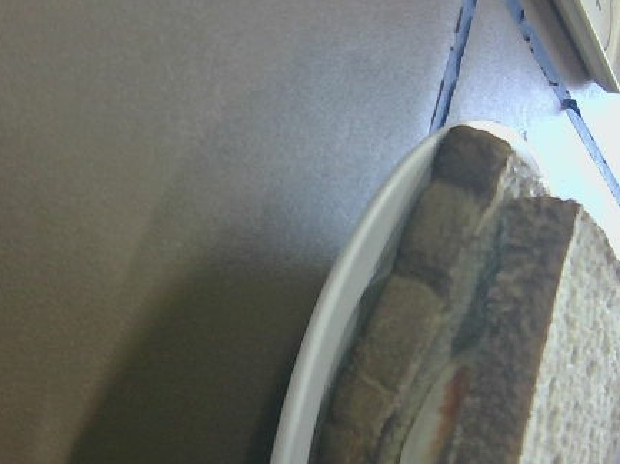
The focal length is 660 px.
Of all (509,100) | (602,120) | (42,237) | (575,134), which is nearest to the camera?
(42,237)

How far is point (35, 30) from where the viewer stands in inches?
4.55

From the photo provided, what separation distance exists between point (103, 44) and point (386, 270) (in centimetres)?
8.7

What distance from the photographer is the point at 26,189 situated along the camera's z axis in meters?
0.12

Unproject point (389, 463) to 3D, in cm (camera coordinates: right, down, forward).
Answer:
(1.8, 5.4, 15.9)

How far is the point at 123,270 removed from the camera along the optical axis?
13.5cm

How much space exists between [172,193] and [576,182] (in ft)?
0.97

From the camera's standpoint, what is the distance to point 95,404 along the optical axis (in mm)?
132

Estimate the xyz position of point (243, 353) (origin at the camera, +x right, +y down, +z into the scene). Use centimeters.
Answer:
(-1.7, 3.0, 16.7)

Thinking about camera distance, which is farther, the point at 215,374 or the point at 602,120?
the point at 602,120

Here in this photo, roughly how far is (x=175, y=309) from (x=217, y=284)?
1.4 cm

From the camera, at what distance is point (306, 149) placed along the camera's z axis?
0.597ft

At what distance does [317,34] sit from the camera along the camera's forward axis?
182 mm

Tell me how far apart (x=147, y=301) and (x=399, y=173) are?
0.218 ft

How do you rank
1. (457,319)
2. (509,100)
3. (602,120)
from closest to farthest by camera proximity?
(457,319), (509,100), (602,120)

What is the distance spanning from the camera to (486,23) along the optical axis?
27.1 centimetres

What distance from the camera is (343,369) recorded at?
163mm

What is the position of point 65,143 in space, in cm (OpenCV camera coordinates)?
(-4.6, -1.7, 12.2)

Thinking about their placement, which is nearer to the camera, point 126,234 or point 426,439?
point 126,234

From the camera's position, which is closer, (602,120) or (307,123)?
(307,123)

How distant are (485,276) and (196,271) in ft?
0.23

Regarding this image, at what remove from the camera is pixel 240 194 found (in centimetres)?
16.2

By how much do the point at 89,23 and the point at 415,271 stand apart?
0.10 metres
